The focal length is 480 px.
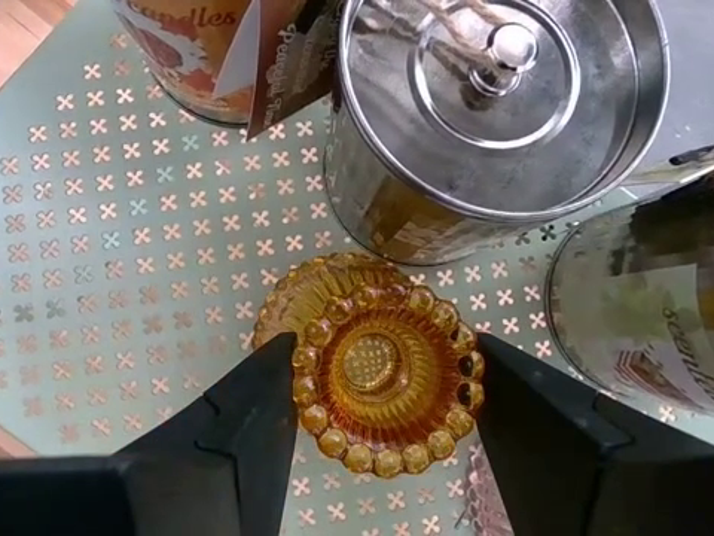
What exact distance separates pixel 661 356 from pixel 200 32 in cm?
15.4

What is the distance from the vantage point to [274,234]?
0.193 metres

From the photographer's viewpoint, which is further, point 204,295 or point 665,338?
point 204,295

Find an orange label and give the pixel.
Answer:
(210,54)

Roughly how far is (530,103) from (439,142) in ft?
0.080

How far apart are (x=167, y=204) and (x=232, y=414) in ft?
0.466

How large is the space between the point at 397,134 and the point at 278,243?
99 mm

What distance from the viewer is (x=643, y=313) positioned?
0.458ft

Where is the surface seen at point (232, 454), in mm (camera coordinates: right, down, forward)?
(-15, 23, 58)

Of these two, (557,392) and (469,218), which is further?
(469,218)

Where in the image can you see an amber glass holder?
(383, 365)

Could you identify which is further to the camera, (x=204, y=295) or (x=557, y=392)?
(x=204, y=295)

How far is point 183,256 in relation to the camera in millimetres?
187

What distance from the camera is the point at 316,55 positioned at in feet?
0.415

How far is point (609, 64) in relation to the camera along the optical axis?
0.115 m

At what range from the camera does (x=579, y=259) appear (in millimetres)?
178

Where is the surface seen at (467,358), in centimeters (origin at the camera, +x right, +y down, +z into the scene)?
(2.2, 1.8, 9.6)

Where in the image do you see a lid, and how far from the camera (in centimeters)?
[493,112], 10.9 centimeters

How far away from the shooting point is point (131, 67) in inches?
7.62

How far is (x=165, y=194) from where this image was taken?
0.189m
